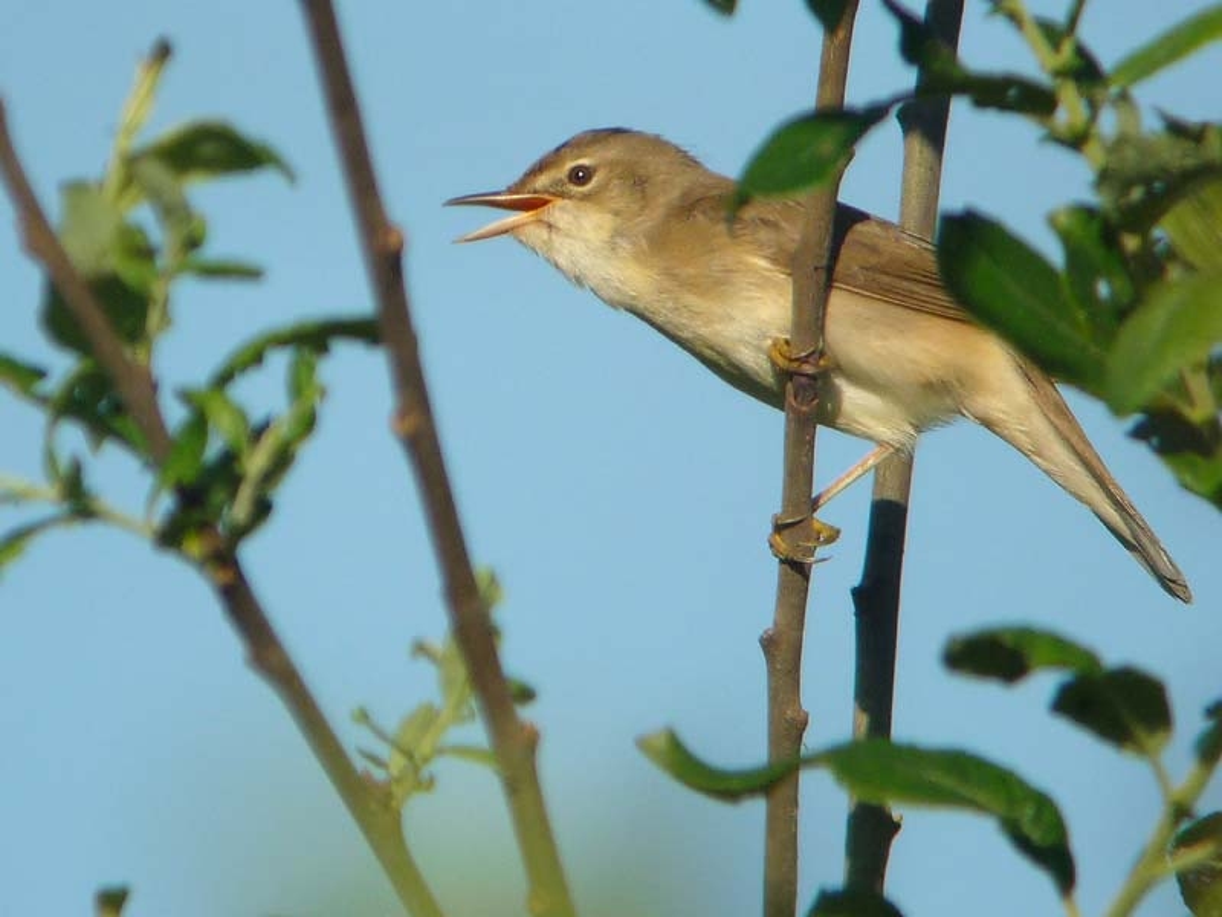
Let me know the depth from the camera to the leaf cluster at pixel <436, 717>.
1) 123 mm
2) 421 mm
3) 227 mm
2
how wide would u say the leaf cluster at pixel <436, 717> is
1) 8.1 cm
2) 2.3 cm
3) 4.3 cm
2
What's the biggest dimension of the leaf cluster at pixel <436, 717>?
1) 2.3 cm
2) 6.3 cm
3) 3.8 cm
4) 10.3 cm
3
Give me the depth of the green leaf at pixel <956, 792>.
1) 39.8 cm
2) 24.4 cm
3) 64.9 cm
1
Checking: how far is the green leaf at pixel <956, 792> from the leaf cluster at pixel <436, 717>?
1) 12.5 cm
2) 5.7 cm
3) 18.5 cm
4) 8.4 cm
4
